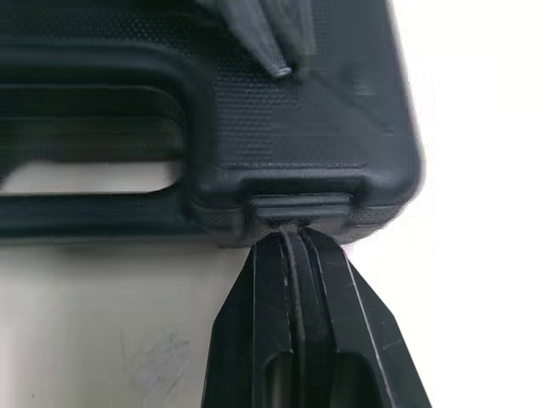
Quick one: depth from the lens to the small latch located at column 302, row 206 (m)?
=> 0.084 m
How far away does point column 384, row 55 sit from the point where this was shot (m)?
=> 0.094 m
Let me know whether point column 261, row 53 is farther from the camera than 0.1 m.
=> no
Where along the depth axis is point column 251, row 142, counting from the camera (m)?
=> 0.082 m
